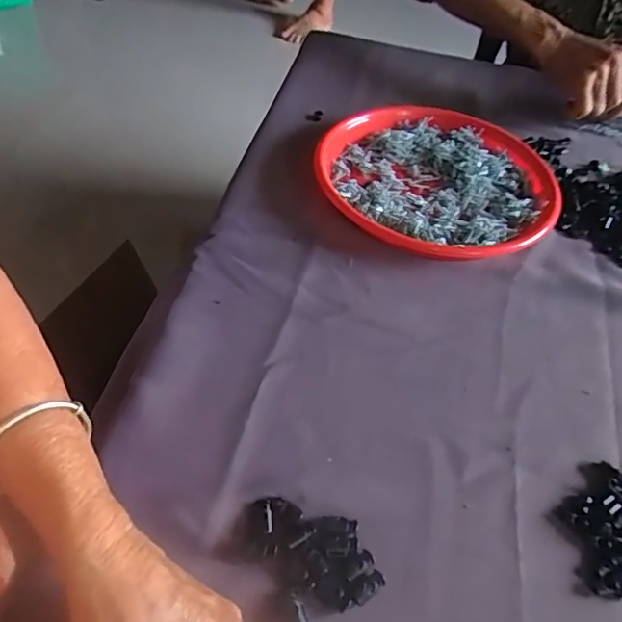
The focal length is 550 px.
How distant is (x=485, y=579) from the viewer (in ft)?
1.06

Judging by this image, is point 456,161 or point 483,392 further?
point 456,161

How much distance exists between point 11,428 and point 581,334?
1.367 feet

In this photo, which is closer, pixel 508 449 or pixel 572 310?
pixel 508 449

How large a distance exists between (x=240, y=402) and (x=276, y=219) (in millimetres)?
205

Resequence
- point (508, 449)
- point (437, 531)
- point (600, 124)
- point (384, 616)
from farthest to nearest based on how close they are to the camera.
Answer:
1. point (600, 124)
2. point (508, 449)
3. point (437, 531)
4. point (384, 616)

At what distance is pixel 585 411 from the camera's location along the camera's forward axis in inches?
16.11

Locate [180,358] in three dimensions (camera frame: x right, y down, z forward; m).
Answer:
(-0.096, 0.035, 0.405)

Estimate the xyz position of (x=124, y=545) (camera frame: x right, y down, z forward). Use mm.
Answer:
(-85, 107, 251)

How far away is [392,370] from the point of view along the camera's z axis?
0.41 m

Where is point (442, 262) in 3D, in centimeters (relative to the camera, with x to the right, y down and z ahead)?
(11.7, -4.3, 49.1)

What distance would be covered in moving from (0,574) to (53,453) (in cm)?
9.8

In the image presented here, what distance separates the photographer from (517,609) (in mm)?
314

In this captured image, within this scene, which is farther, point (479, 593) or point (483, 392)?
point (483, 392)

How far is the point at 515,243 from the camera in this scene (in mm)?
482

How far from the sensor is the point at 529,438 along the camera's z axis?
1.268 feet

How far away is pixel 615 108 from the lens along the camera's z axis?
0.62 meters

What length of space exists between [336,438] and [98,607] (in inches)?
7.14

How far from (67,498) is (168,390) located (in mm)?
142

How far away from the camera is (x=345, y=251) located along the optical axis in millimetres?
502

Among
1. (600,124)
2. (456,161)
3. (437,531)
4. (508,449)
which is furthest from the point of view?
(600,124)

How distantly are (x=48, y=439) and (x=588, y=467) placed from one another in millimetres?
337

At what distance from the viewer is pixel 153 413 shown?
1.237ft
